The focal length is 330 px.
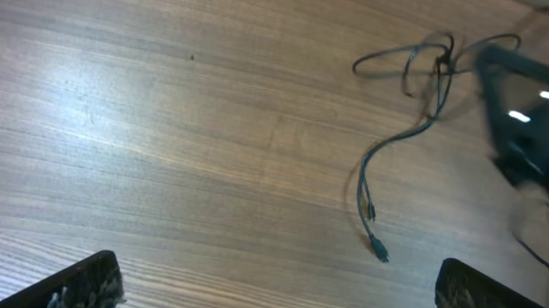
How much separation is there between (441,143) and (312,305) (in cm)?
29.2

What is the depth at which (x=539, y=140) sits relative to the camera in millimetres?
209

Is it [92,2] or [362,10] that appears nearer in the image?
[92,2]

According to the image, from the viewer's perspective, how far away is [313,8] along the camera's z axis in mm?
460

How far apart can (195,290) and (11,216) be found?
22.9cm

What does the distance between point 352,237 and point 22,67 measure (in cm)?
46.4

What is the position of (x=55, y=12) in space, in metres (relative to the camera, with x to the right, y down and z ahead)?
(-0.267, -0.173, 0.410)

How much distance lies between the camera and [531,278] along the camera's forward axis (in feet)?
1.590

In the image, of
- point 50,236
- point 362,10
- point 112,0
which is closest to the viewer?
point 50,236

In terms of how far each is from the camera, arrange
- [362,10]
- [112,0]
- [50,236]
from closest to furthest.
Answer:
[50,236], [112,0], [362,10]

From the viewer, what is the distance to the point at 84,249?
398mm

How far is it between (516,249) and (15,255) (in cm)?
66.9

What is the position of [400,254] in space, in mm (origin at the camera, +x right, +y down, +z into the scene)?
(177, 140, 457)

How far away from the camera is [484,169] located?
19.08 inches

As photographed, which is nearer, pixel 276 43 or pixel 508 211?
pixel 276 43

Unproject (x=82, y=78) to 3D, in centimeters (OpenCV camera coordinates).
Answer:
(-23.4, -9.3, 41.0)

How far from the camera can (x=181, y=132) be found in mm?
423

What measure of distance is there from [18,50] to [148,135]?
7.08 inches

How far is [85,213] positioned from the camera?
401 millimetres

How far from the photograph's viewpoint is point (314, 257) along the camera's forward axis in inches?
17.26

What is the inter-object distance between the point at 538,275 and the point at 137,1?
2.265 feet

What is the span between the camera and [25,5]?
1.331ft

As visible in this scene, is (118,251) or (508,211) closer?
(118,251)
